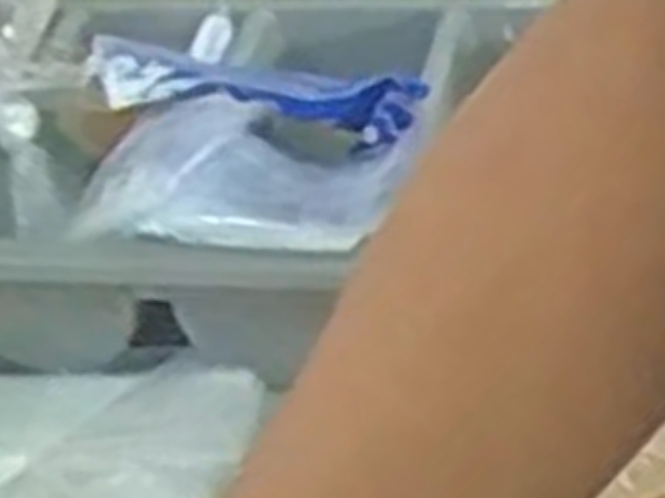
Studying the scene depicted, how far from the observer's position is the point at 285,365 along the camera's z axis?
0.772 metres

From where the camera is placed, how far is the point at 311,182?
77.7 cm

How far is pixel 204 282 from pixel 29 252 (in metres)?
0.097

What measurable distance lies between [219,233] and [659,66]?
0.409 metres

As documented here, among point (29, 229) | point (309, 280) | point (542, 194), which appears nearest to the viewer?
point (542, 194)

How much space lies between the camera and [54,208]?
0.842 meters

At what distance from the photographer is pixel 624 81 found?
1.163 ft

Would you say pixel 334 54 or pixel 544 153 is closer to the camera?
pixel 544 153

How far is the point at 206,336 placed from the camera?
771 millimetres

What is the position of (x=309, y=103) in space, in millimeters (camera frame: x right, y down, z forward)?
(-11, -69, 767)

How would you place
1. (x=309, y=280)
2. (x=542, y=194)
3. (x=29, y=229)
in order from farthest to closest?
(x=29, y=229) > (x=309, y=280) > (x=542, y=194)

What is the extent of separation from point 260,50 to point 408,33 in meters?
0.086

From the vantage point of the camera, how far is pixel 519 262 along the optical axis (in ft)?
1.101

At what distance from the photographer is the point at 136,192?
75.2 cm

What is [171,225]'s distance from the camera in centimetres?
74.8

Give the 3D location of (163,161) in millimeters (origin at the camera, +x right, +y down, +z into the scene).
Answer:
(-79, -41, 755)

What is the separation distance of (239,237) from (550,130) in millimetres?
399

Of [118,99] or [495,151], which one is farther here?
[118,99]

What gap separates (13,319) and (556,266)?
50.1 cm

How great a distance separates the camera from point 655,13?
361mm

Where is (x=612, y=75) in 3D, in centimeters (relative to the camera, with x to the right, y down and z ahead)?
(6.3, -3.9, 35.7)

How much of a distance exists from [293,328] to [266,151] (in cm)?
9.5

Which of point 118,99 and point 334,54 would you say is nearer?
point 118,99
